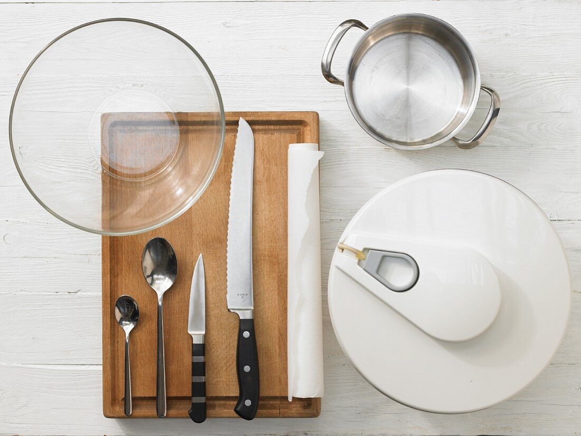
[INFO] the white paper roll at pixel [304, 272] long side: 27 centimetres.
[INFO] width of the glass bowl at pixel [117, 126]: 23 centimetres.
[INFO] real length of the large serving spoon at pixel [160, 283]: 20 centimetres.
